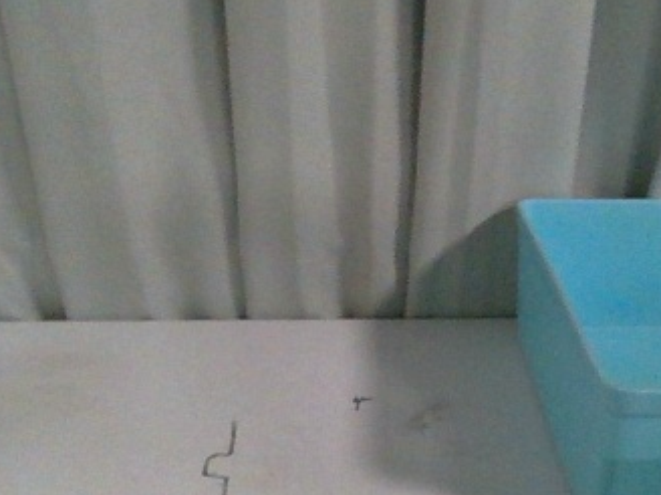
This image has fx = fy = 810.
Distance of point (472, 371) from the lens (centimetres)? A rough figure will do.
55 centimeters

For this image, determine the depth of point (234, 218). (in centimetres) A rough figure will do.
59 centimeters

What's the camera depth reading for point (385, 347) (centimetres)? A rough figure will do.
59 centimeters

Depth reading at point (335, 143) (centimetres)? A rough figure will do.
56 centimeters

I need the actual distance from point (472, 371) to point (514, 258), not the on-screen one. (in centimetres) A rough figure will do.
10 centimeters

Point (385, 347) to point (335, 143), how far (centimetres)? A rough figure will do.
15 centimeters

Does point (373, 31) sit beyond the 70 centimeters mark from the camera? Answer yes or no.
no

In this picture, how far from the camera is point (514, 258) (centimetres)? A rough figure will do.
59 centimeters

